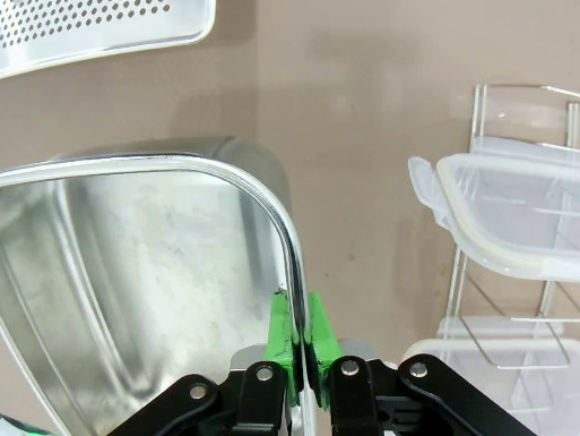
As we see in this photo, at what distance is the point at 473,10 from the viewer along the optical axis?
27.1 cm

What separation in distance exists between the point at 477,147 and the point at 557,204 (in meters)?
0.091

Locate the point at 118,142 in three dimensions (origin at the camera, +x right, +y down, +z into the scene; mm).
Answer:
(-151, -67, 337)

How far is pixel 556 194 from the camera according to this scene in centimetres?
29.7

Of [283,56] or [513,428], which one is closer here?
[513,428]

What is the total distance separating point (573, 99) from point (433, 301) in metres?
0.215

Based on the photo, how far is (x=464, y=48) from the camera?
0.281 meters

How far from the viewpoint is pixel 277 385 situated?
0.328ft

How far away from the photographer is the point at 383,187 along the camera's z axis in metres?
0.318

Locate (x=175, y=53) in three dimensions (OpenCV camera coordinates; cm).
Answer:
(-9.4, -13.4, 31.0)

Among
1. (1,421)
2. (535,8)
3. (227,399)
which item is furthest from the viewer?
(1,421)

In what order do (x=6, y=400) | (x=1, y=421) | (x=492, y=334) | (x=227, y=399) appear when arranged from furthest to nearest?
(x=1, y=421)
(x=6, y=400)
(x=492, y=334)
(x=227, y=399)

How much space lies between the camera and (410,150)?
0.308m

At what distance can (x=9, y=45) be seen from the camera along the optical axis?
0.270 metres

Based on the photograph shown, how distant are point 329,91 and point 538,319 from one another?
0.909ft

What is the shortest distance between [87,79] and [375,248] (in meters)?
0.294

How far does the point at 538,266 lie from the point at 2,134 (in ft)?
1.536

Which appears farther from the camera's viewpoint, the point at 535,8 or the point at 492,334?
the point at 492,334

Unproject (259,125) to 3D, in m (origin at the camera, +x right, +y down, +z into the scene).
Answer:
(-0.024, -0.073, 0.318)

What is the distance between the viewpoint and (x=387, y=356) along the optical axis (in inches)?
14.09

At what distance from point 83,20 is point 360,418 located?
319 millimetres

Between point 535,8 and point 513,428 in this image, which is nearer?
point 513,428

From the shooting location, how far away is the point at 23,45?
271mm
